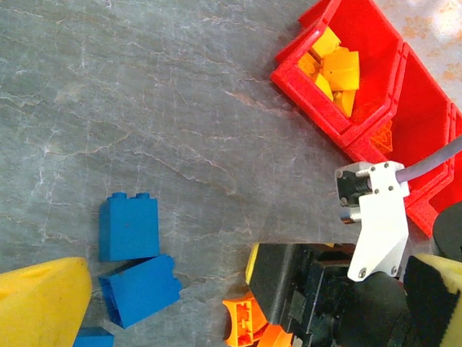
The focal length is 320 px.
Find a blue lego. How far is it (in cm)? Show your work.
Pixel: (128, 221)
Edges: (129, 198), (129, 259)
Size in pixels = 259 - 198 = 61 px
True size ≈ 3.8 cm
Distance from the camera = focal length * true size / size in pixels = 320 * 3.8 / 61 = 19.9 cm
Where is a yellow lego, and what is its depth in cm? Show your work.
Pixel: (340, 70)
Edges: (321, 69), (358, 69)
Size in pixels = 358 - 321 = 37 px
True size ≈ 4.2 cm
Distance from the camera = focal length * true size / size in pixels = 320 * 4.2 / 37 = 36.3 cm
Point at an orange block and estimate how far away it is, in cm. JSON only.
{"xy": [248, 319], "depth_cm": 25.1}
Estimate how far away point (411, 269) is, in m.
0.089
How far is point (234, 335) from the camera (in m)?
0.242
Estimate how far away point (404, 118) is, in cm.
49.8
